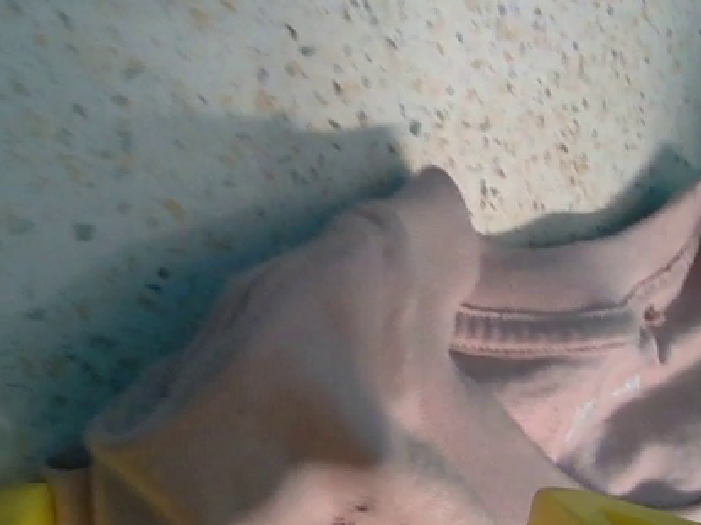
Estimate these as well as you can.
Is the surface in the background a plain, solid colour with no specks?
No, it's speckled.
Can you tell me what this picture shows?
A pinkish garment with a stitched neckline lies against a pale speckled surface, with yellow gripper tips showing at the bottom edge.
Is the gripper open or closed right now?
The gripper looks open, with its yellow tips set well apart at the bottom corners.
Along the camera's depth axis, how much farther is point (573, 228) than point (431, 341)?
76 millimetres
